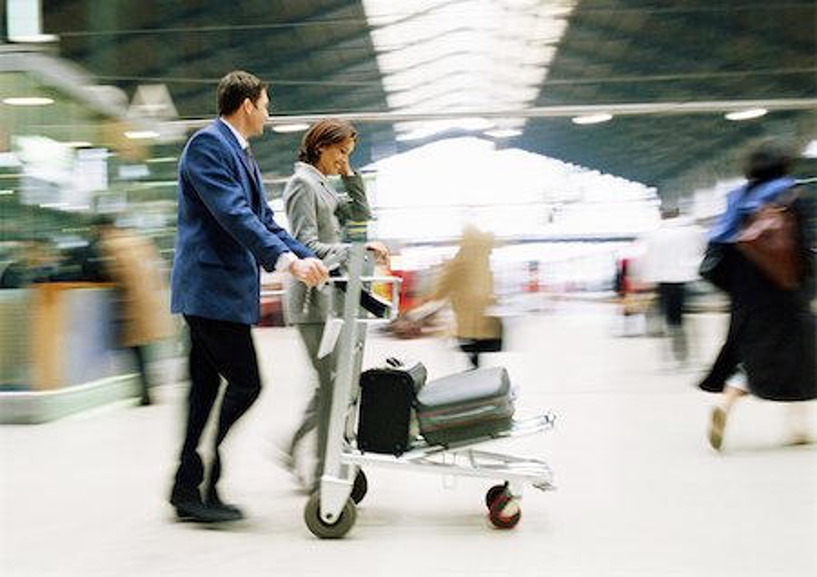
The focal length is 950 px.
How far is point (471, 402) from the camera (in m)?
3.049
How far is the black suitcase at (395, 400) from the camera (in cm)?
309.0
